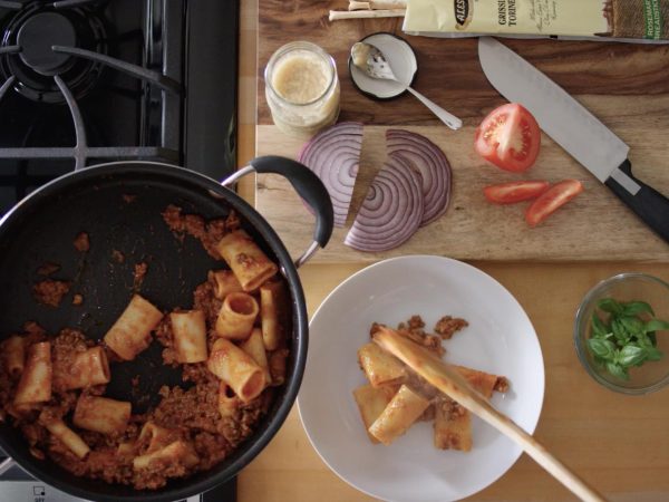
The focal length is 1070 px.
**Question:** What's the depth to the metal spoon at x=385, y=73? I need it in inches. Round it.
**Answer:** about 39 in

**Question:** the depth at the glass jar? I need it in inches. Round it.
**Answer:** about 38 in

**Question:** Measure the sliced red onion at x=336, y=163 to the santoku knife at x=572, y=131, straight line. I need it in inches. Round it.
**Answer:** about 9 in

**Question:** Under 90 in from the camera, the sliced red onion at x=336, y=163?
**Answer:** yes

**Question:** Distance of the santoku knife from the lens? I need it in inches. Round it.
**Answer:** about 39 in

